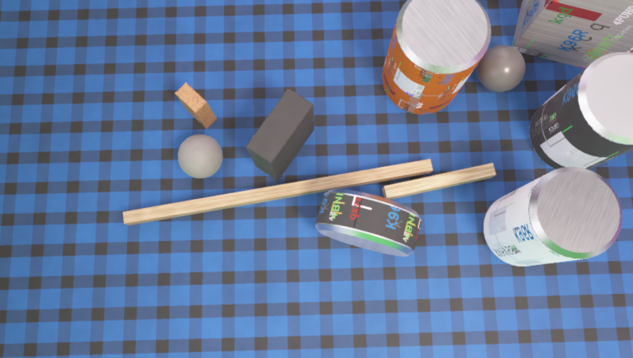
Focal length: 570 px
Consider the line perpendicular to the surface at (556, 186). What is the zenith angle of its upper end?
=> Approximately 0 degrees
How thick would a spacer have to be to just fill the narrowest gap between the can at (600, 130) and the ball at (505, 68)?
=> Approximately 29 mm
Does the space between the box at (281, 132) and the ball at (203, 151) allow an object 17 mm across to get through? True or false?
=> True
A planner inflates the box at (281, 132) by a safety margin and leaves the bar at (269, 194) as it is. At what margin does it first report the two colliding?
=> Approximately 6 mm
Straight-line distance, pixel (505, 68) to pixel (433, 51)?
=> Approximately 105 mm
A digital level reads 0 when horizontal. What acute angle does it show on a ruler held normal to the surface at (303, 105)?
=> Approximately 90 degrees
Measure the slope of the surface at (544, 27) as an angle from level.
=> Approximately 90 degrees
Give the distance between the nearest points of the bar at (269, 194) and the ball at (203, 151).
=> Approximately 18 mm
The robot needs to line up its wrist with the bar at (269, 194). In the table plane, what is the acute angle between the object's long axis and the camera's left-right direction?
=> Approximately 10 degrees
